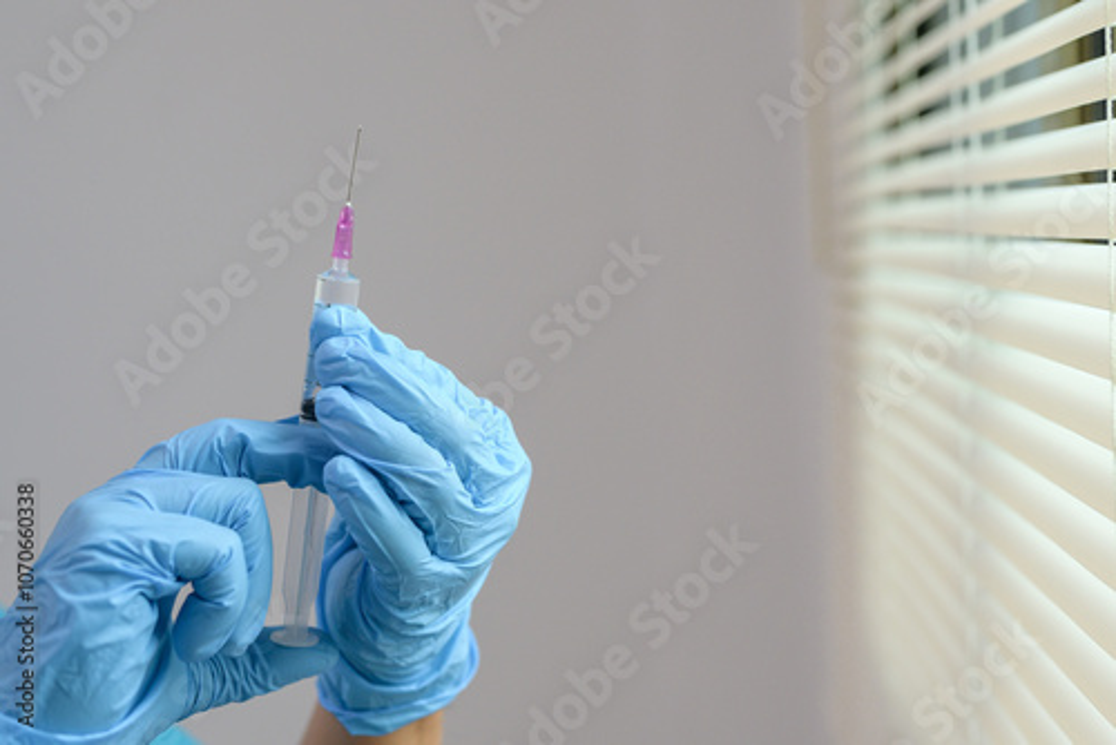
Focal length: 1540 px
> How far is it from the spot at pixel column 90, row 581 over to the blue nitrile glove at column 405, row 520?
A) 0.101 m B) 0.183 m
A
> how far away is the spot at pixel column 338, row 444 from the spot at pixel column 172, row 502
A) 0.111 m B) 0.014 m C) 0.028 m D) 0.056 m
D
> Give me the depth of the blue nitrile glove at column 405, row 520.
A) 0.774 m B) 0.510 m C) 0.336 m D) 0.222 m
B
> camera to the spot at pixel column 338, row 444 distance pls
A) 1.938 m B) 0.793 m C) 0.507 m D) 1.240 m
C
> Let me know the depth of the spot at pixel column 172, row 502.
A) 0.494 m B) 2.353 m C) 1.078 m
A
